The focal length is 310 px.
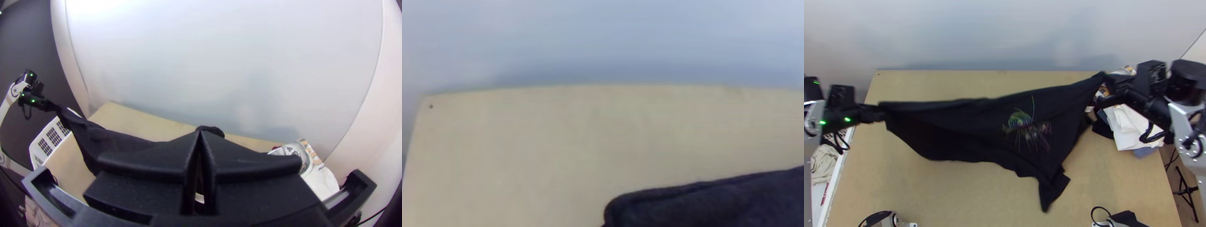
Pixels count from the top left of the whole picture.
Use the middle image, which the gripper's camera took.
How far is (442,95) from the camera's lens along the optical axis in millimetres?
506

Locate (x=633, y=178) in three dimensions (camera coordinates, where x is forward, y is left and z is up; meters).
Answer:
(0.436, -0.043, -0.092)

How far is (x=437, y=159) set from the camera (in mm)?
421

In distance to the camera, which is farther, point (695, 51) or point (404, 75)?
point (695, 51)

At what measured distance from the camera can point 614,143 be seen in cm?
47.5

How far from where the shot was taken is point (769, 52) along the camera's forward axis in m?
0.599

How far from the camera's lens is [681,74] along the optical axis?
0.616 m

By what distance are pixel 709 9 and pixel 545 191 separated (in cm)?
40.2

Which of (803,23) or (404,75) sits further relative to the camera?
(803,23)

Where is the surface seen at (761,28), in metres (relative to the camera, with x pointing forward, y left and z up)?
(0.550, -0.310, 0.178)

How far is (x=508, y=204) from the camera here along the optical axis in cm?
38.9

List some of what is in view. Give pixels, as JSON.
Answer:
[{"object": "shirt", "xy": [786, 205]}]

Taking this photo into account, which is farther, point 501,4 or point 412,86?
point 412,86

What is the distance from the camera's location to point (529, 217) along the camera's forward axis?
0.381m

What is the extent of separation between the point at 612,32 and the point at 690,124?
0.204m

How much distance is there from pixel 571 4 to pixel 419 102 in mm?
340

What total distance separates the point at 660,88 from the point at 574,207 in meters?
0.281

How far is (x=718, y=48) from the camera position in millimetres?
578
